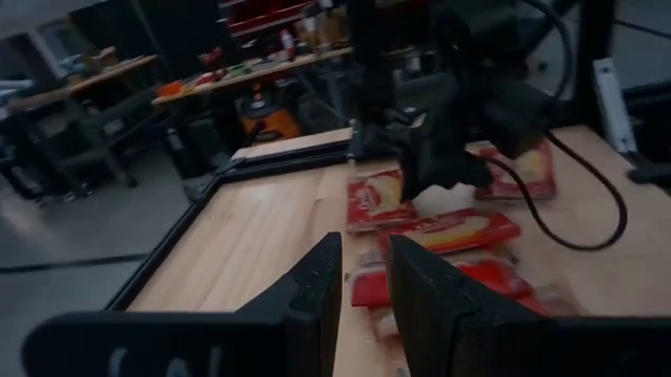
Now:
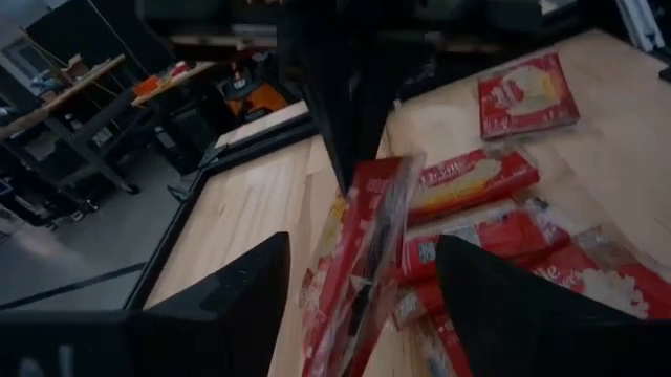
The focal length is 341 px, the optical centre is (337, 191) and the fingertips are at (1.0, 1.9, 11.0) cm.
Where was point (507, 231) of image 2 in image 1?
[480, 274]
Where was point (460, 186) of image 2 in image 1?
[450, 235]
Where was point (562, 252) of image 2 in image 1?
[522, 300]
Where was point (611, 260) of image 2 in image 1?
[559, 310]
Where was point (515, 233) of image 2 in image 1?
[486, 276]
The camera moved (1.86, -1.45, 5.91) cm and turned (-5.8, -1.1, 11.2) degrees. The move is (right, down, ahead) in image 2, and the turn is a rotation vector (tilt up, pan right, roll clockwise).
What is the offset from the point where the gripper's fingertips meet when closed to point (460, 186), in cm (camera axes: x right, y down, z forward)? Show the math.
In image 1: (450, 235)
Lens distortion: small
Corrected for the turn = (450, 235) rotated by (5.8, 1.1, -11.2) degrees = (460, 177)
Shift in y = 177 - 186 = -9 px, too small to triangulate
Depth ≈ 35.0 cm
Right of the camera = (x - centre x) * depth / focal length = (460 - 337) * 35.0 / 341 = 12.6 cm
Down from the camera = (y - centre y) * depth / focal length = (186 - 191) * 35.0 / 341 = -0.5 cm
Offset = (right, down, depth) - fingertips = (12.6, -0.5, 35.0) - (1.0, 1.9, 11.0) = (11.6, -2.4, 24.0) cm
If I closed now, would that point be between the fingertips? no
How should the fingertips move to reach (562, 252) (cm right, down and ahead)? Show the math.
In image 1: (522, 300)
Lens distortion: small
Corrected for the turn = (522, 300) rotated by (5.8, 1.1, -11.2) degrees = (541, 226)
Shift in y = 226 - 252 = -26 px
Pixels from centre = 226 - 191 = 35 px
Depth = (focal length * move down - pixels from centre * move ahead) / shift = (341 * (-1.45) - 35 * 5.91) / (-26) = (-494.45 - 206.85) / (-26) = -701.3 / (-26) = 27.0 cm
Right of the camera ≈ 18.0 cm
Down from the camera ≈ 4.9 cm
Offset = (right, down, depth) - fingertips = (18.0, 4.9, 27.0) - (1.0, 1.9, 11.0) = (17.0, 3.0, 16.0) cm
If I closed now, would that point be between the fingertips? no
